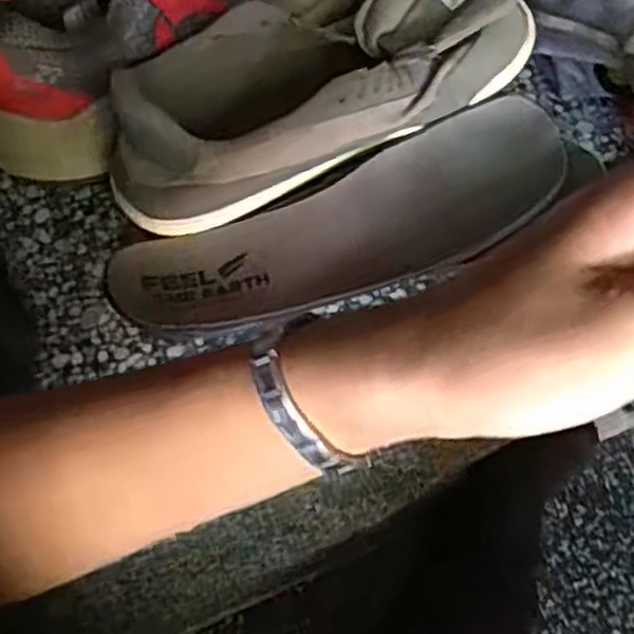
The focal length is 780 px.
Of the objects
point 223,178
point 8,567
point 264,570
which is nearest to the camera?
point 8,567

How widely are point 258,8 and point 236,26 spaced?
0.017 m

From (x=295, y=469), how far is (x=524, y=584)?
301mm

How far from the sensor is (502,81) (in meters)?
0.480

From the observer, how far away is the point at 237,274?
0.464 m

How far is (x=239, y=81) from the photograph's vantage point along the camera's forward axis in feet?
1.590

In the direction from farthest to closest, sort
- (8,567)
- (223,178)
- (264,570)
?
(264,570) → (223,178) → (8,567)

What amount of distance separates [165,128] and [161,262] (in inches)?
3.25

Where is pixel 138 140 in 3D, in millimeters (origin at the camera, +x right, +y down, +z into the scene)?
(-91, -94, 415)

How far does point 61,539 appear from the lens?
29.3cm

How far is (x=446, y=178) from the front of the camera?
47.4 centimetres

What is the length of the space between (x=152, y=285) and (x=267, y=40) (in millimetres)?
165

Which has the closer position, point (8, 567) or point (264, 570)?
point (8, 567)

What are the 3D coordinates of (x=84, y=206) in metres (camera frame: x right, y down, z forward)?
(-0.145, -0.073, 0.514)

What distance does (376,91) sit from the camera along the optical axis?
441 millimetres

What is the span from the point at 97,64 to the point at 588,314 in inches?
13.88

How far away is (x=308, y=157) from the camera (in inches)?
17.96

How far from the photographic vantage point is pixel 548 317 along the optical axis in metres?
0.197

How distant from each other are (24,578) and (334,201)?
266mm

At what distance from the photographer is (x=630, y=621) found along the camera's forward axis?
0.507 m

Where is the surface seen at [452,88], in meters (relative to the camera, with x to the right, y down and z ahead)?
(0.085, -0.144, 0.470)
